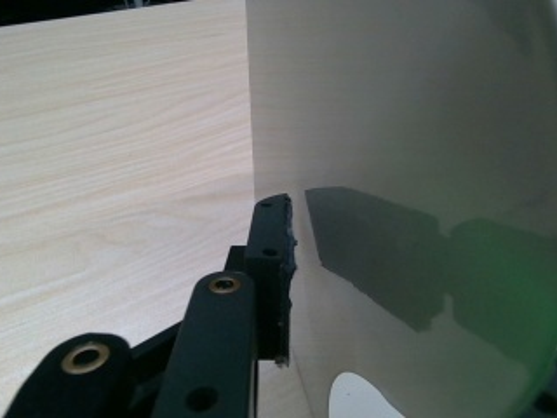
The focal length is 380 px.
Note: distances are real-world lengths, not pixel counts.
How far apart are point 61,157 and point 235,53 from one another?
0.660 ft

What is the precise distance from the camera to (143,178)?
25.5 centimetres

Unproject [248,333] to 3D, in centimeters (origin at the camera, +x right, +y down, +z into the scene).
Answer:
(-0.5, 2.1, 6.3)

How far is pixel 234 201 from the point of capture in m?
0.24

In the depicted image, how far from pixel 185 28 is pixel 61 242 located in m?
0.30

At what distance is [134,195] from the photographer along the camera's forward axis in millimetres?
244

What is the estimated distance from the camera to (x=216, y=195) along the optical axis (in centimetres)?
24.5

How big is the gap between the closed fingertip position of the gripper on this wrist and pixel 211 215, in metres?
0.13

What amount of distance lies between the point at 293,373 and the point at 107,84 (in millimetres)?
296

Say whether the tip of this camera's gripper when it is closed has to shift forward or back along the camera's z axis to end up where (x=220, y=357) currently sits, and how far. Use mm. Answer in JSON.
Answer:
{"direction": "back", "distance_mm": 56}

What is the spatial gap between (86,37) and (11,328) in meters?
0.34

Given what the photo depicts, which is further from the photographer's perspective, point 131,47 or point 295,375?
point 131,47

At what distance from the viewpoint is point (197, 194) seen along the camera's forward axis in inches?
9.66

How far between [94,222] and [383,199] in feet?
0.67

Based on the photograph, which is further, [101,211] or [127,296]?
[101,211]

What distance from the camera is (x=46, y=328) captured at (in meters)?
0.18

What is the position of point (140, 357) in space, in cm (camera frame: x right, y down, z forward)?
(-2.4, 2.6, 6.5)

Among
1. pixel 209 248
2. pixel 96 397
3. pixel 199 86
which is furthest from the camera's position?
pixel 199 86

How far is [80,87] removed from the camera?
333 mm

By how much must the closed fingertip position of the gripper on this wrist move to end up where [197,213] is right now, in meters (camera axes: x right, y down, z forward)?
(-0.062, -0.005, 0.120)

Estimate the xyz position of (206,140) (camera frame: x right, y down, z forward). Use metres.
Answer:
(-0.054, -0.052, 0.285)

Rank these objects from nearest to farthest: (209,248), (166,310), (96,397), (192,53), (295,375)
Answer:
(96,397) → (295,375) → (166,310) → (209,248) → (192,53)

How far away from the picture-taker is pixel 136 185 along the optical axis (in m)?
0.25

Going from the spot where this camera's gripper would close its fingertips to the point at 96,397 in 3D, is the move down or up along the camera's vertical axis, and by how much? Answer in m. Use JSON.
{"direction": "down", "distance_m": 0.019}

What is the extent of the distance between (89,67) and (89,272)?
0.24 m

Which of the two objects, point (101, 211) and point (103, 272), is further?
point (101, 211)

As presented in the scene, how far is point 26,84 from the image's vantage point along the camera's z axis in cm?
33.6
